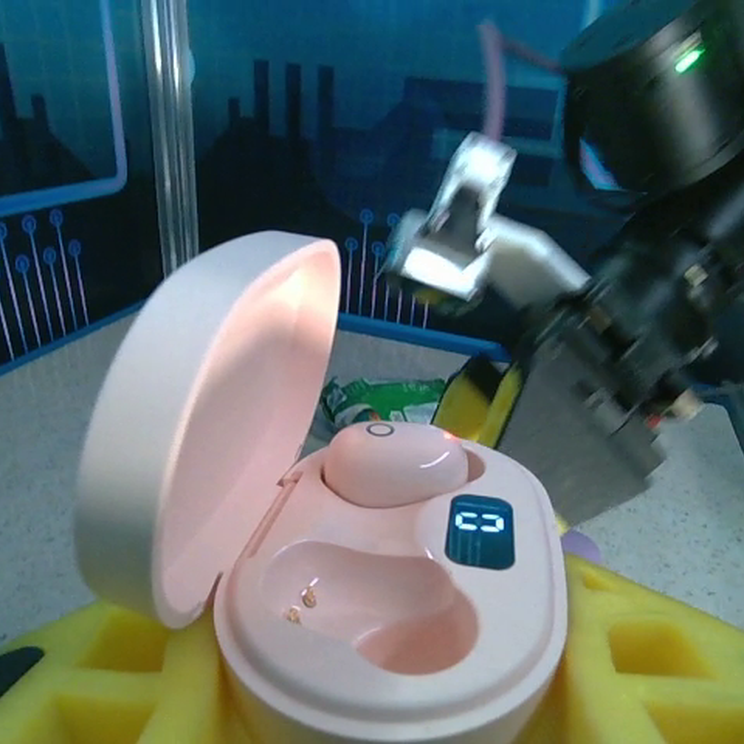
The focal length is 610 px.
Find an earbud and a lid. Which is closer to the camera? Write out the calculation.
Earbud: pixel (382, 464), depth ≈ 8.7 cm
Lid: pixel (141, 526), depth ≈ 5.2 cm
Depths: 5.2 < 8.7
Closer: lid
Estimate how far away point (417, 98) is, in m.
0.696
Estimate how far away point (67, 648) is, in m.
0.062
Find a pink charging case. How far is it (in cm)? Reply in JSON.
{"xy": [409, 620], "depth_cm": 6.8}
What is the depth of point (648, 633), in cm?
6.8
